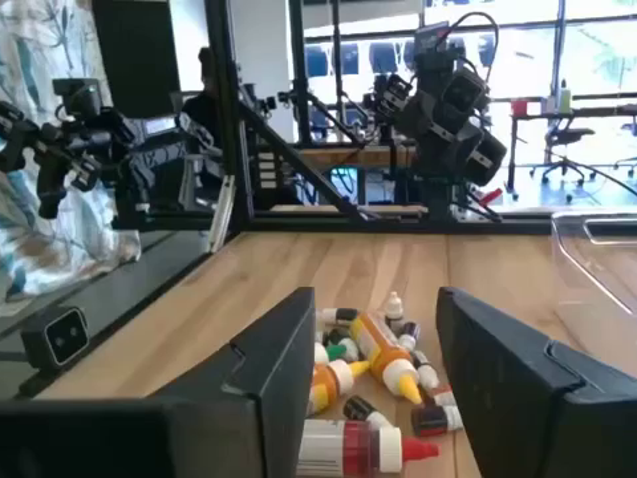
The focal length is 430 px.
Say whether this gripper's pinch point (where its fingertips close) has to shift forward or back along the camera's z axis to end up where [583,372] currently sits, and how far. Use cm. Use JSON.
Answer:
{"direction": "back", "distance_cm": 4.6}

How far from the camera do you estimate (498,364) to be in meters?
0.073

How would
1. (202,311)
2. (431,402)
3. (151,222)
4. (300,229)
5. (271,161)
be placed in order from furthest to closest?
(271,161)
(151,222)
(300,229)
(202,311)
(431,402)

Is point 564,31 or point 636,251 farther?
point 564,31

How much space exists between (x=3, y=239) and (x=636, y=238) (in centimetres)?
246.4

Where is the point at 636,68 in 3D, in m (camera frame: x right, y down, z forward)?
(2.541, -1.364, 3.263)

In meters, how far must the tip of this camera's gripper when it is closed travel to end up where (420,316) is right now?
0.388

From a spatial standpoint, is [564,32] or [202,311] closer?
[202,311]

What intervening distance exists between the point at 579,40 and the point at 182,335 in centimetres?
401.9

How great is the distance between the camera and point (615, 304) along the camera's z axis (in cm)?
46.1

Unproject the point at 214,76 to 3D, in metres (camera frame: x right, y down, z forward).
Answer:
(-0.177, -0.278, 0.750)

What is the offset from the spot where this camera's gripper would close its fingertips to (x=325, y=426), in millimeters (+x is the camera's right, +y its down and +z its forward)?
(-12, 108, 182)

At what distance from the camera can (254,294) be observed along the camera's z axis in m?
0.568

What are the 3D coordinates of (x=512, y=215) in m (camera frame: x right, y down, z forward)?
(0.343, -0.041, 0.739)

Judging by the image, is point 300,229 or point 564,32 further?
point 564,32

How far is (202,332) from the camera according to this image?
1.599 feet

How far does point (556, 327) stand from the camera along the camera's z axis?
430mm

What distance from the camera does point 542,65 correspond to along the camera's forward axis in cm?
343.9

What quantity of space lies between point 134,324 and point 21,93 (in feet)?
7.771

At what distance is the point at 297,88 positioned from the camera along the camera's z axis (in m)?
2.708

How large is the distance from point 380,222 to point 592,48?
3638 millimetres

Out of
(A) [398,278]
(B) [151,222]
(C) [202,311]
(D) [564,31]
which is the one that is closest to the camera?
(C) [202,311]

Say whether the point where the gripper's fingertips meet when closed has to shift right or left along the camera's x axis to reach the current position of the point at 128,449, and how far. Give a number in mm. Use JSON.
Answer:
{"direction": "left", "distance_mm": 33}

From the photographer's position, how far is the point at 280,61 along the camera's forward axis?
2.968 meters

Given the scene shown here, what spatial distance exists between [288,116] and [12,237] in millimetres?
1575

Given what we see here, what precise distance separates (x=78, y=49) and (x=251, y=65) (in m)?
1.070

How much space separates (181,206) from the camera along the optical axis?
0.899 m
